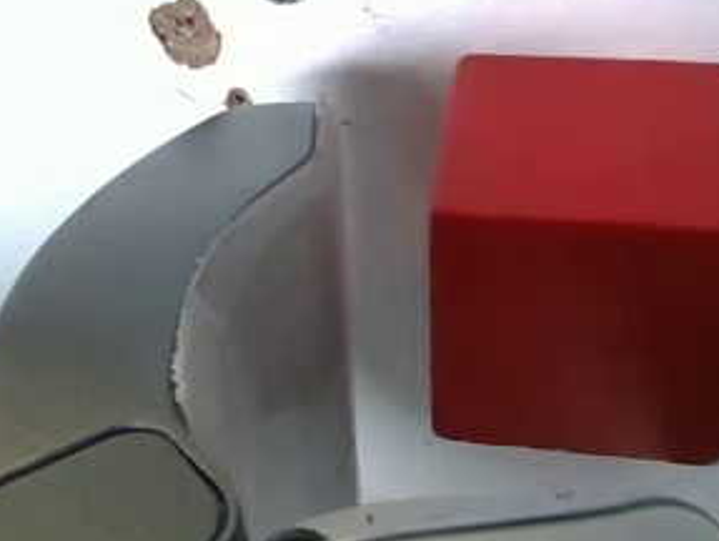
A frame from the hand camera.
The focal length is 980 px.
Is the red cube located at [600, 244] farther from the camera than point [377, 106]? (Y/N)
=> N
Find the depth of point [492, 181]. (in centimetres)
=> 11 cm
What depth does the camera see point [665, 314] at in centimetres?
=> 11 cm
Is point [151, 53] nearer the camera than point [509, 339], or is it the reverse?
=> point [509, 339]
Based on this photo, what's the distance between the red cube located at [600, 244] and point [377, 106] in centimetres?
=> 5 cm
